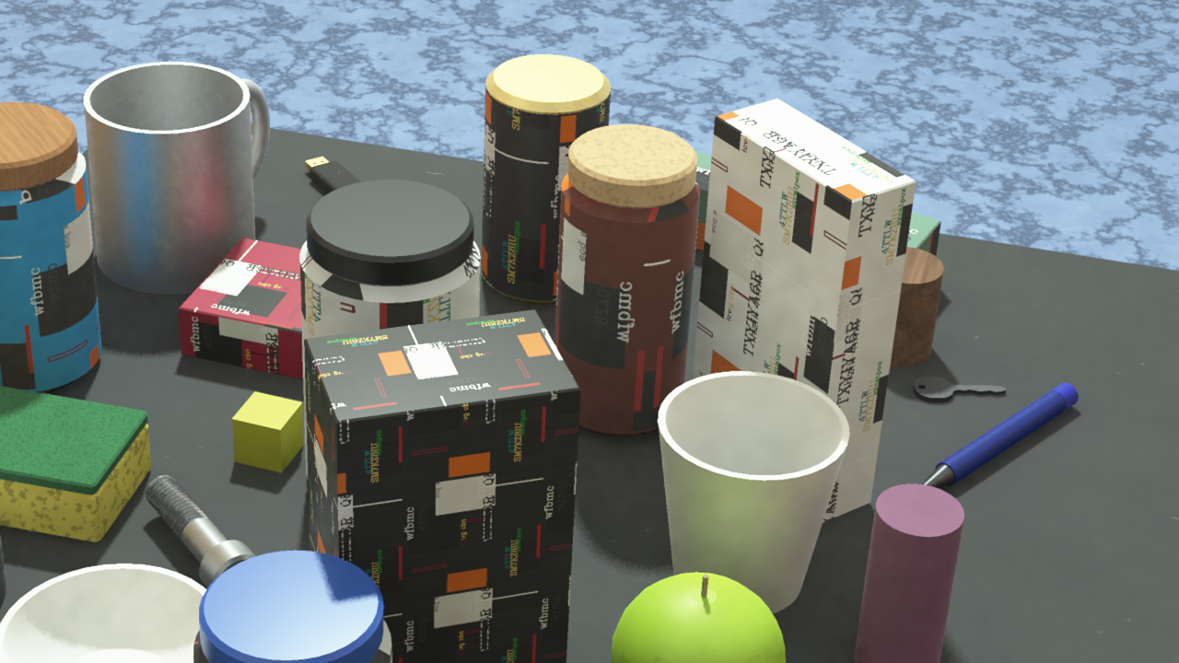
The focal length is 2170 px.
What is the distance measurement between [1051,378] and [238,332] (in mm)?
424

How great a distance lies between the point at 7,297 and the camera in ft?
3.44

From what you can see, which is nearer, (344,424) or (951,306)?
(344,424)

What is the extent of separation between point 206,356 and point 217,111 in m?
0.16

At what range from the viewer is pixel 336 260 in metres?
0.93

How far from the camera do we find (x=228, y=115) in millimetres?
1144

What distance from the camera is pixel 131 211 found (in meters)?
1.15

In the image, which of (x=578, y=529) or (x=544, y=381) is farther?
(x=578, y=529)

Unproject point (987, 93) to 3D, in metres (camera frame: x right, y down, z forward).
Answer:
(0.663, -0.396, 3.614)

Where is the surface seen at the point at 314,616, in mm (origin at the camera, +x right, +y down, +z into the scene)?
(-99, 103, 785)

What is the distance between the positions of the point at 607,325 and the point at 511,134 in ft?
0.47

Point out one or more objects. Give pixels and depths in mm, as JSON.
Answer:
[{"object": "cube", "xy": [267, 432], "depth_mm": 1030}, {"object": "jar", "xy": [626, 273], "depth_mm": 1021}]

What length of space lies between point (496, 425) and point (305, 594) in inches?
3.78

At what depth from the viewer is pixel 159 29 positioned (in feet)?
12.06

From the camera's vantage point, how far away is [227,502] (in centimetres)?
101.8

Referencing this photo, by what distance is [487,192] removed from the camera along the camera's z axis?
1.16m

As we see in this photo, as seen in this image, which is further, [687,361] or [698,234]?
[698,234]

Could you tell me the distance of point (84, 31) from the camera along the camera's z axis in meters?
3.66
